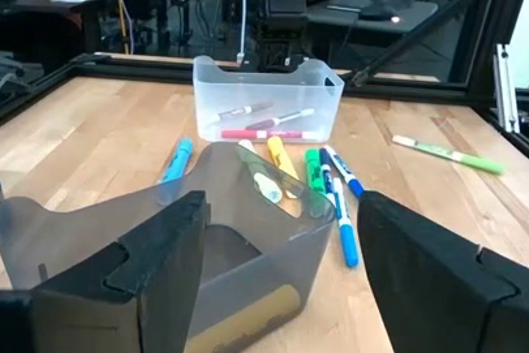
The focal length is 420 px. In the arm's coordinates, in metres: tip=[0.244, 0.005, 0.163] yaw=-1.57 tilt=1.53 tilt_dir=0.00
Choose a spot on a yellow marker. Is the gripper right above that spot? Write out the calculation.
Yellow marker: pixel (275, 143)
Going straight down, the gripper lands: below the picture
Error right in the picture ≈ 0.047 m
Error up in the picture ≈ 0.388 m
Picture right, in the arm's axes = (cos(yaw), sin(yaw)) = (cos(-1.57), sin(-1.57)) = (0.001, -1.000)
Picture up, in the arm's axes = (-sin(yaw), cos(yaw)) = (1.000, 0.001)
Move = error right × picture right + error up × picture up = 0.047 × (0.001, -1.000) + 0.388 × (1.000, 0.001) = (0.388, -0.047) m
Target = tip + move = (0.244, 0.005) + (0.388, -0.047) = (0.632, -0.042) m
Distance to move = √(0.388² + (-0.047)²) = 0.391 m
Lined up (within 0.02 m)? 0.391 ≥ 0.02, so no
